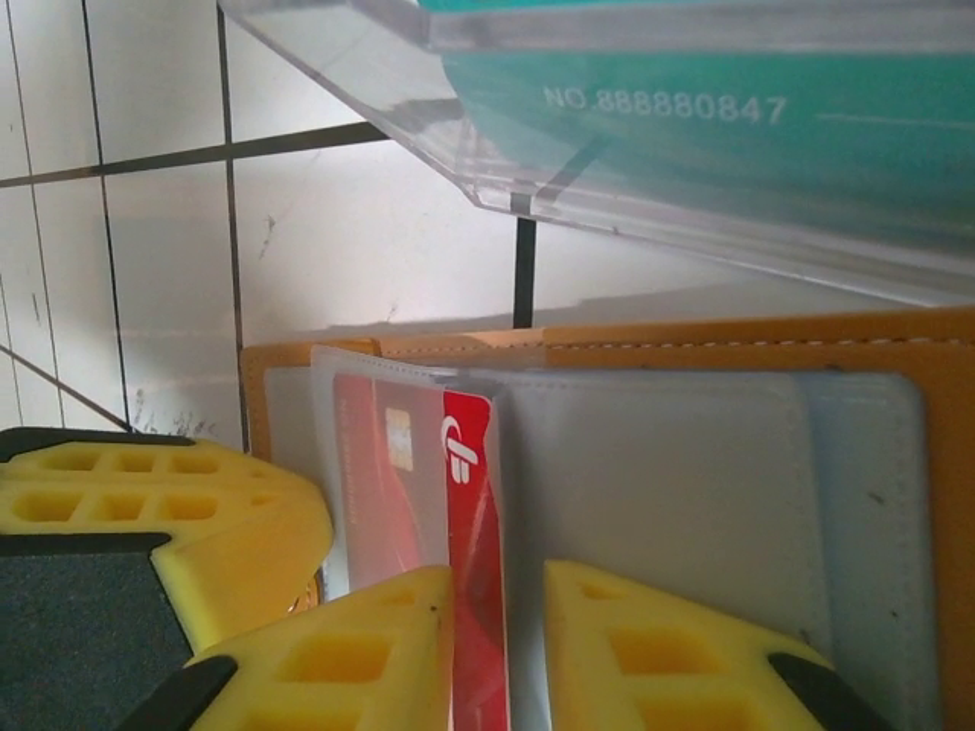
Operator: How far is the red card at 473,532 from my fingertips?
Robot: 1.0 centimetres.
